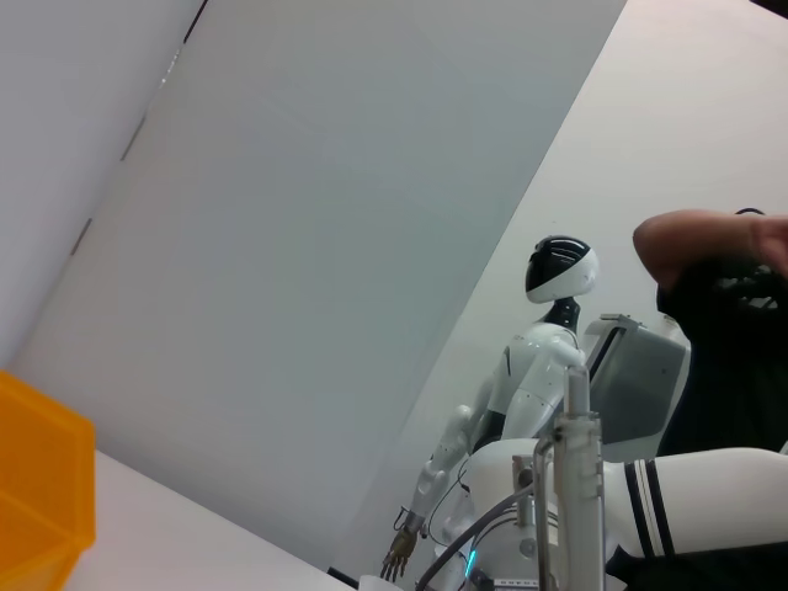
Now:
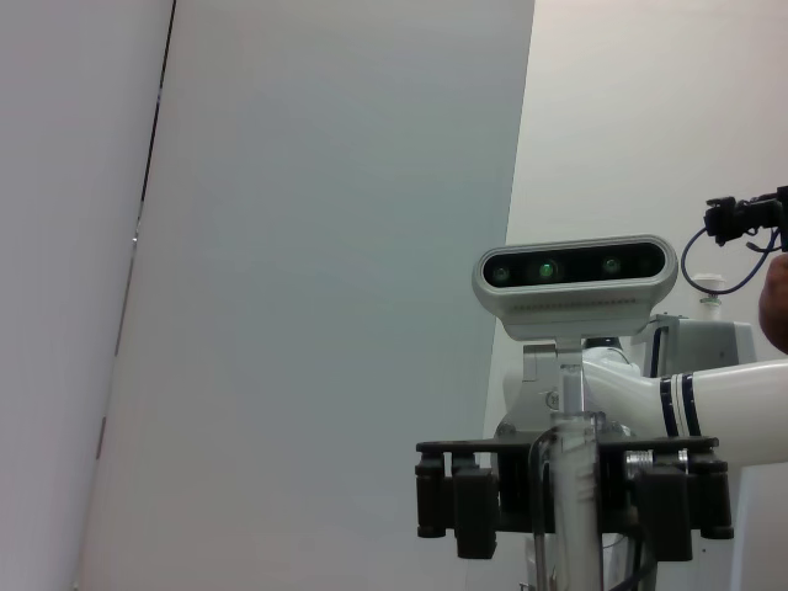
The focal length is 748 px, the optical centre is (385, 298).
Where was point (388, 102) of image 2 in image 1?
[462, 20]
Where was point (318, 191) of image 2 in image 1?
[364, 82]
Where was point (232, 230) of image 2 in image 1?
[268, 90]
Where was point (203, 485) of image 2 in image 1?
[162, 321]
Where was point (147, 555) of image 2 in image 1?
[88, 365]
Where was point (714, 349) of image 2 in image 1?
[659, 365]
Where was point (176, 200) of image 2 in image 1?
[224, 39]
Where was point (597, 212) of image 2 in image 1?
[602, 201]
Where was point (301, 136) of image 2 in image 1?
[366, 21]
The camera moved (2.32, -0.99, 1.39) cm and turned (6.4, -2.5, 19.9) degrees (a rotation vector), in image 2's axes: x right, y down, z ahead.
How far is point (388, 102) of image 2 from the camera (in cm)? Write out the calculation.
Match in image 1: (462, 20)
Lens distortion: small
Without the rotation = (462, 20) rotated by (-6.4, 2.5, -19.9) degrees = (409, 95)
Shift in x = 409 - 388 = 21 px
Pixels from centre = 409 - 385 = 24 px
Depth = (focal length · move right - pixels from centre · move ahead) / shift = (748 · 2.32 - 24 · 1.39) / 21 = (1735.36 - 33.36) / 21 = 1702 / 21 = 81.0 cm
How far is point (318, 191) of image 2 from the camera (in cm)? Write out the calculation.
Match in image 1: (364, 82)
Lens distortion: small
Without the rotation = (364, 82) rotated by (-6.4, 2.5, -19.9) degrees = (340, 183)
Shift in x = 340 - 318 = 22 px
Pixels from centre = 340 - 385 = -45 px
Depth = (focal length · move right - pixels from centre · move ahead) / shift = (748 · 2.32 - (-45) · 1.39) / 22 = (1735.36 - (-62.55)) / 22 = 1797.91 / 22 = 81.7 cm
